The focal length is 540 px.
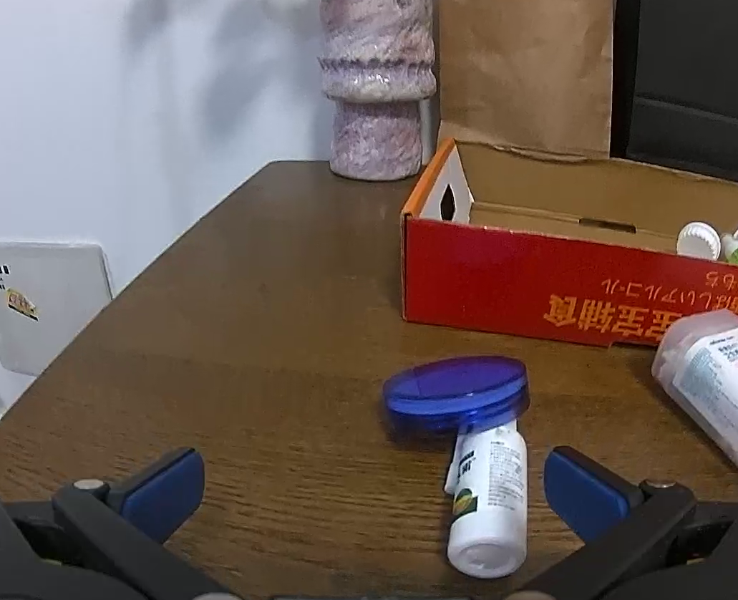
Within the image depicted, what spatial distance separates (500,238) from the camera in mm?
288

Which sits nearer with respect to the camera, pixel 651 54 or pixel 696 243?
pixel 696 243

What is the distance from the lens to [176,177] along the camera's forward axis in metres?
0.762

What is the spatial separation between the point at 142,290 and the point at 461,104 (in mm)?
418

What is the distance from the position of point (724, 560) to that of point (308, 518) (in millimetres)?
172

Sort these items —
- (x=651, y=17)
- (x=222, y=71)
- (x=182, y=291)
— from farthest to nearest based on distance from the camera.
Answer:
(x=222, y=71) > (x=651, y=17) > (x=182, y=291)

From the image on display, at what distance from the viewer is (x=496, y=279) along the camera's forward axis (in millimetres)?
301

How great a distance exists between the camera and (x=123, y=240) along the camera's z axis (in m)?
0.832

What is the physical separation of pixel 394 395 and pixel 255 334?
0.127 metres

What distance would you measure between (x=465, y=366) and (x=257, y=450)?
0.347ft

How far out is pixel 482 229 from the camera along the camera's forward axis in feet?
0.946

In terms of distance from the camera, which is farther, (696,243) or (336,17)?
(336,17)

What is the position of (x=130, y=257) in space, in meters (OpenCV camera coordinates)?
(-0.406, -0.075, 0.847)

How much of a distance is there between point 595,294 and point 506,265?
2.18 inches

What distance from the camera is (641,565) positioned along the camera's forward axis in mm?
68

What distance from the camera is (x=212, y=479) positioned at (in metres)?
0.222

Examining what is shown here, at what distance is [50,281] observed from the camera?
895 millimetres

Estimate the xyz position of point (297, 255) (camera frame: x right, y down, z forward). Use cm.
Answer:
(-5.7, -3.5, 42.5)

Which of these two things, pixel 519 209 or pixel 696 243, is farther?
pixel 519 209

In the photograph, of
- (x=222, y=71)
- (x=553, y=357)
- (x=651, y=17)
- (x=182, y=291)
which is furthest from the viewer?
(x=222, y=71)

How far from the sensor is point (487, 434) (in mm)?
207

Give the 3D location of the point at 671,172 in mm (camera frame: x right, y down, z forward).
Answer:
(287, -123, 440)

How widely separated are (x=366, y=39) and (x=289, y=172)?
20.0 centimetres
